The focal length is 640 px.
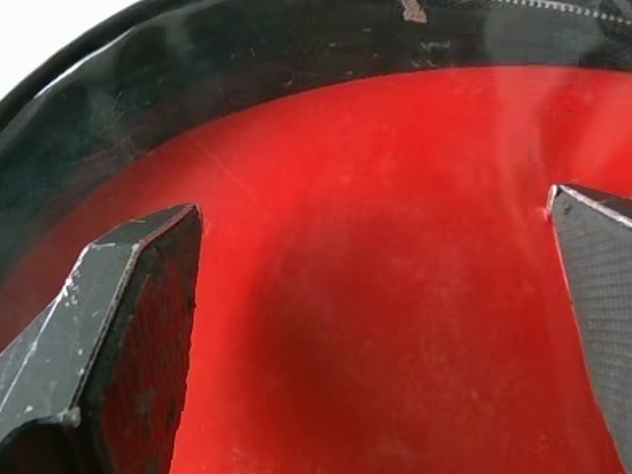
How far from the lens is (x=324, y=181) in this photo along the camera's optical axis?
0.12 m

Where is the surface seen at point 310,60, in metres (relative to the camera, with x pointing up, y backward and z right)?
(0.036, -0.126, -0.001)

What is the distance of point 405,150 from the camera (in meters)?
0.12

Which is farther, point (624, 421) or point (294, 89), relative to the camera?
point (294, 89)

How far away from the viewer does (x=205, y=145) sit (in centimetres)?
12.6

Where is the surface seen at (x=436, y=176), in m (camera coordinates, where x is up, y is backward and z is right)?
(0.012, -0.120, 0.023)

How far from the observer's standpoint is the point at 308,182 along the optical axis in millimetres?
122

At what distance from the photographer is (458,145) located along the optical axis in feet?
0.40

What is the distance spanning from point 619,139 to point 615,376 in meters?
0.05

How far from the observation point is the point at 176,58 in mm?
120

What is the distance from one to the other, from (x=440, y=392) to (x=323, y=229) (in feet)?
0.12

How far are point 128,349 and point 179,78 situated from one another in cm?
6.8

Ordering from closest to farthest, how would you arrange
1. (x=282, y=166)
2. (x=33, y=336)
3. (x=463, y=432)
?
(x=33, y=336), (x=463, y=432), (x=282, y=166)

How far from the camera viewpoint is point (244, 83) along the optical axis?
0.414 feet

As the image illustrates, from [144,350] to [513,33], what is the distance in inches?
3.59

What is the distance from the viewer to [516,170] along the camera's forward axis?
11.9 centimetres

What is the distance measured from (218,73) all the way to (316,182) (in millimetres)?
29

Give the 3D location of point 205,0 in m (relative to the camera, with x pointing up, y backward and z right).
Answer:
(0.046, -0.120, -0.021)

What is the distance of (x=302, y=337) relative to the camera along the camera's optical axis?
11.0 cm

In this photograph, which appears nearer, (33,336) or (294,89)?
(33,336)

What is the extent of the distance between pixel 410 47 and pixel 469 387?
0.07 metres

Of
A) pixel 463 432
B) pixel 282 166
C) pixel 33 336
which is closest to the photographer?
pixel 33 336

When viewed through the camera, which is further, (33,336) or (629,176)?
(629,176)
